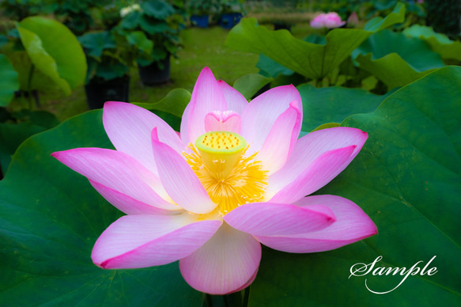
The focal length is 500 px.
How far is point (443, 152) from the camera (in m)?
0.384
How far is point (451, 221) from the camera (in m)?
0.365
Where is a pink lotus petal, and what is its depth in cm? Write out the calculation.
Pixel: (151, 240)
Endpoints: (92, 252), (219, 226)
Span in pixels = √((219 - 92)² + (252 - 226)²) = 130 px
Physical span ≈ 8.2 cm
Depth = focal length × physical span / span in pixels = 500 × 8.2 / 130 = 31.5 cm
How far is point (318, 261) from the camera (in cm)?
35.5
